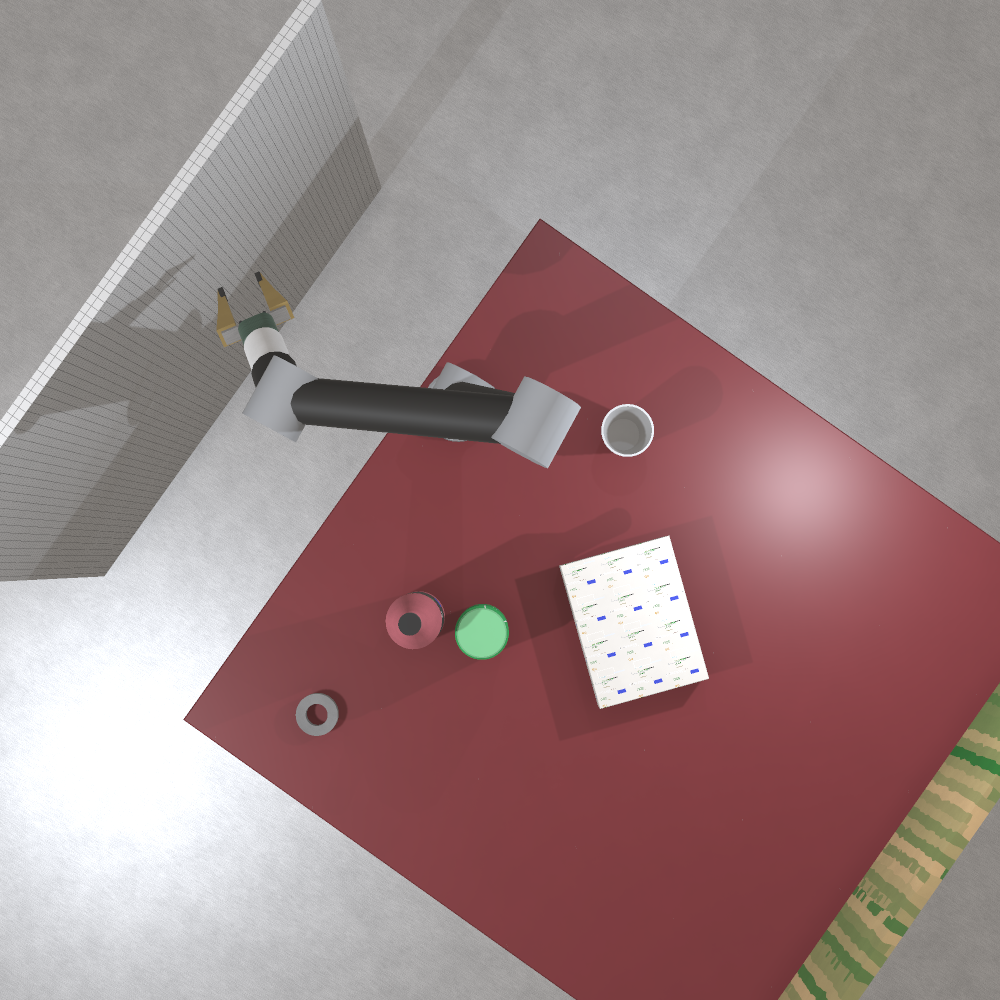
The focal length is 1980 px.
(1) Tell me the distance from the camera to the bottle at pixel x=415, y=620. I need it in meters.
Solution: Approximately 2.59 m
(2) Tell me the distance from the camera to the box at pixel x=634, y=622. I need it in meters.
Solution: Approximately 2.83 m
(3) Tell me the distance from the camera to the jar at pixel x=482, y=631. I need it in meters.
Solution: Approximately 2.76 m
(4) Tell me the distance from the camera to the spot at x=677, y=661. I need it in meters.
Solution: Approximately 2.83 m
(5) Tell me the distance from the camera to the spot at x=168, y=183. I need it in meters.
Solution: Approximately 3.84 m
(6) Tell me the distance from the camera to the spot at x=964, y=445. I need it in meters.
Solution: Approximately 3.82 m
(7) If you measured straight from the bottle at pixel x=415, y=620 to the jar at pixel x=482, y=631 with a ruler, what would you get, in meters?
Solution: Approximately 0.19 m
